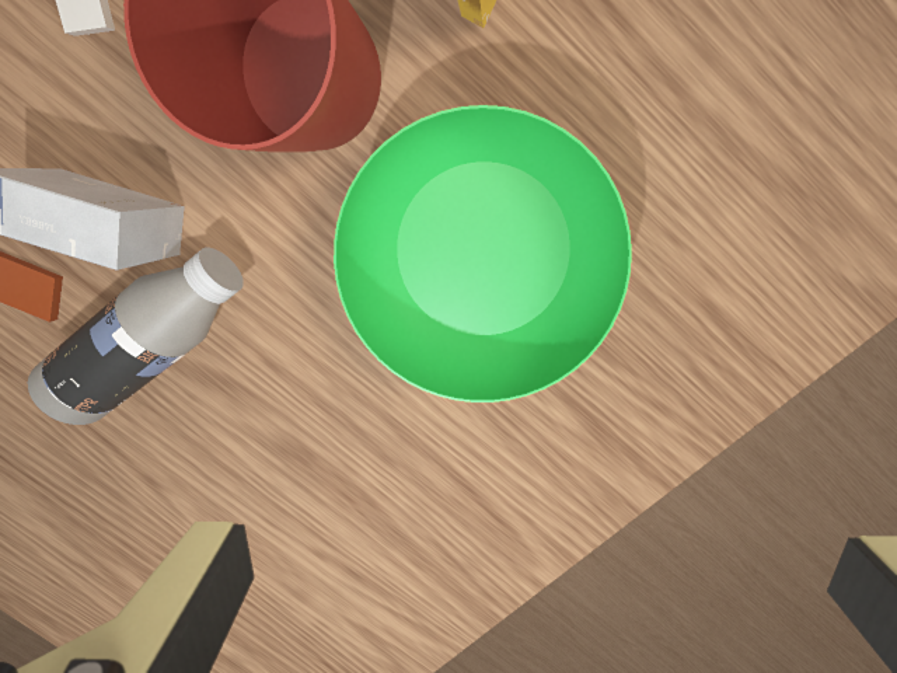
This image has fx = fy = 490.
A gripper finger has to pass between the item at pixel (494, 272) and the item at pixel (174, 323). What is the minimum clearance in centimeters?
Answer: about 7.1 centimeters
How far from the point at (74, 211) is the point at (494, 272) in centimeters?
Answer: about 22.2 centimeters
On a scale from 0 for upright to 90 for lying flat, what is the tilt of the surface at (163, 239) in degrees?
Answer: about 0°
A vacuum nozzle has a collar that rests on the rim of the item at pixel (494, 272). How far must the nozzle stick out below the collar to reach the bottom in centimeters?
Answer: about 4.8 centimeters
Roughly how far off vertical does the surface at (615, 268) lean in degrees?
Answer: about 11°
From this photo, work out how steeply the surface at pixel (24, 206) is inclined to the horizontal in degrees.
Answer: about 0°
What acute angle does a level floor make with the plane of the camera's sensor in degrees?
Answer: about 19°
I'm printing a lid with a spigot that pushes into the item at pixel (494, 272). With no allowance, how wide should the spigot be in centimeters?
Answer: about 14.3 centimeters
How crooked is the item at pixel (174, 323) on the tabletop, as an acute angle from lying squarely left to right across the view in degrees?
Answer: about 35°
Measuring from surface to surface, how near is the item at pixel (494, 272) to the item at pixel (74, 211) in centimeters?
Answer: about 11.1 centimeters
